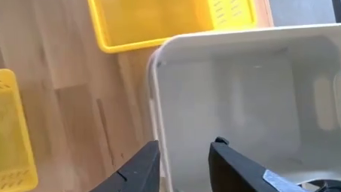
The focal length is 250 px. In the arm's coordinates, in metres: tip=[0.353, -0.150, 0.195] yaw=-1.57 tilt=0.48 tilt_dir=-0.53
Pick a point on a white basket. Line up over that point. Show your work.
White basket: pixel (271, 101)
Going straight down, the gripper lands at: (128, 132)
Error right in the picture ≈ 0.176 m
Error up in the picture ≈ 0.039 m
Picture right, in the arm's axes = (cos(yaw), sin(yaw)) = (cos(-1.57), sin(-1.57)) = (0.001, -1.000)
Picture up, in the arm's axes = (-sin(yaw), cos(yaw)) = (1.000, 0.001)
Move = error right × picture right + error up × picture up = 0.176 × (0.001, -1.000) + 0.039 × (1.000, 0.001) = (0.039, -0.176) m
New position = tip + move = (0.353, -0.150) + (0.039, -0.176) = (0.392, -0.326) m
Distance to move = √(0.039² + (-0.176)²) = 0.180 m
Already lined up (within 0.02 m)? 0.180 ≥ 0.02, so no
